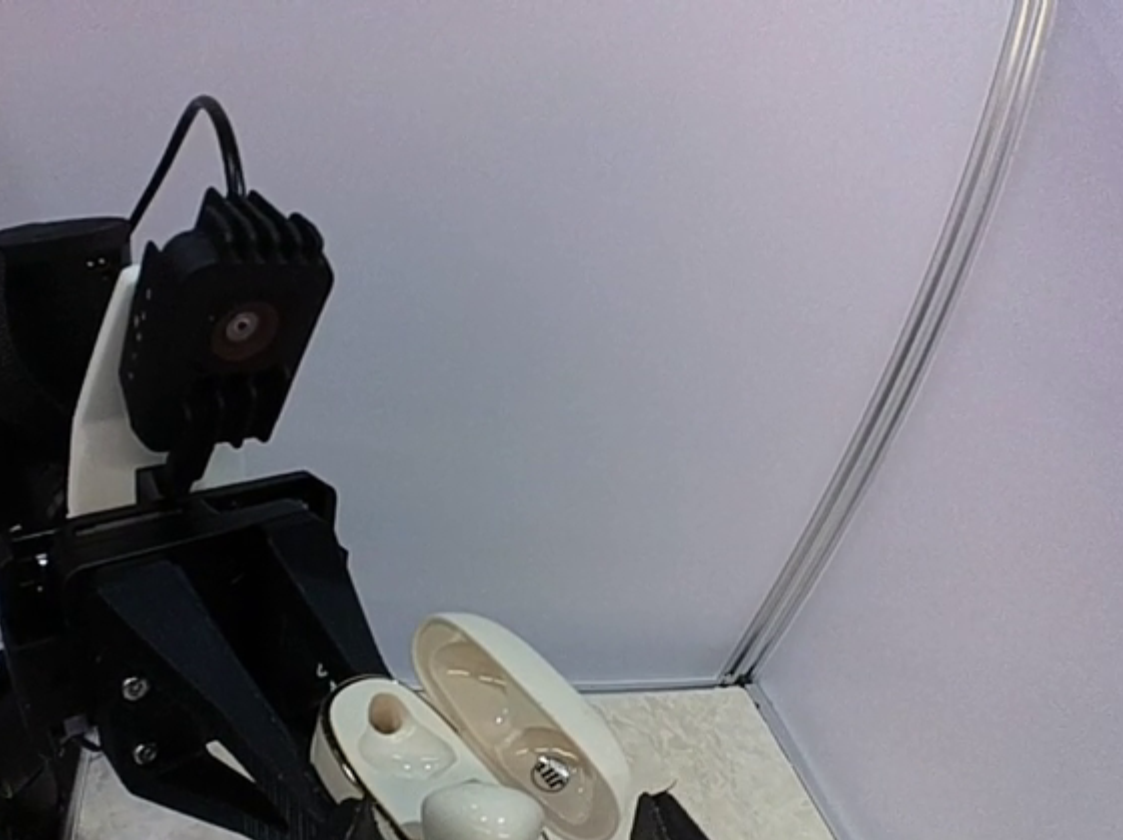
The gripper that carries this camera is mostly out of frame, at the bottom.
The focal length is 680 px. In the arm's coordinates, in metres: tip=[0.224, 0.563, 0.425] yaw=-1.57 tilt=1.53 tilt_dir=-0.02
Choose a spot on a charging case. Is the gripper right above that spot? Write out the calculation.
Charging case: pixel (497, 719)
Spot straight below the gripper: (505, 829)
Gap right in the picture: about 0.000 m
Gap up in the picture: about 0.027 m
Picture right, in the arm's axes = (cos(yaw), sin(yaw)) = (cos(-1.57), sin(-1.57)) = (0.001, -1.000)
Picture up, in the arm's axes = (-sin(yaw), cos(yaw)) = (1.000, 0.001)
Move = gap right * picture right + gap up * picture up = 0.000 * (0.001, -1.000) + 0.027 * (1.000, 0.001) = (0.027, 0.000) m
Target = tip + move = (0.224, 0.563) + (0.027, 0.000) = (0.251, 0.563) m
Length of the move = sqrt(0.027^2 + 0.000^2) = 0.027 m
Lined up (within 0.02 m)? 0.027 >= 0.02, so no
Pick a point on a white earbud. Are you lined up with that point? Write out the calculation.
White earbud: pixel (483, 829)
Spot straight below the gripper: (505, 829)
Gap right in the picture: about -0.003 m
Gap up in the picture: about 0.000 m
Picture right, in the arm's axes = (cos(yaw), sin(yaw)) = (cos(-1.57), sin(-1.57)) = (0.001, -1.000)
Picture up, in the arm's axes = (-sin(yaw), cos(yaw)) = (1.000, 0.001)
Move = gap right * picture right + gap up * picture up = -0.003 * (0.001, -1.000) + 0.000 * (1.000, 0.001) = (0.000, 0.003) m
Target = tip + move = (0.224, 0.563) + (0.000, 0.003) = (0.224, 0.566) m
Length of the move = sqrt(0.000^2 + 0.003^2) = 0.003 m
Lined up (within 0.02 m)? 0.003 < 0.02, so yes
